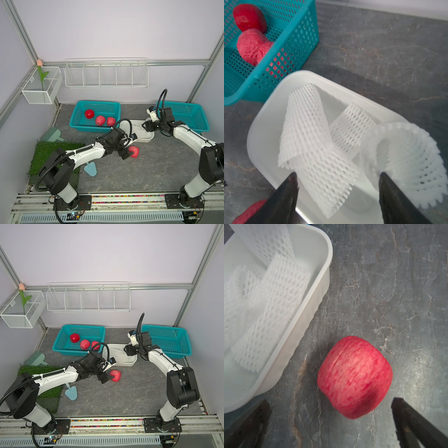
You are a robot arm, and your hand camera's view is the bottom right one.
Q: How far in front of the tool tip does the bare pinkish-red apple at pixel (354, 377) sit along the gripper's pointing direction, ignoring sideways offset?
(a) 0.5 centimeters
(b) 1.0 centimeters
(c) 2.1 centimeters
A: c
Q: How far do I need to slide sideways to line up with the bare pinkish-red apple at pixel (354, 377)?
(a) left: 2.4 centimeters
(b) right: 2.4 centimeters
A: b
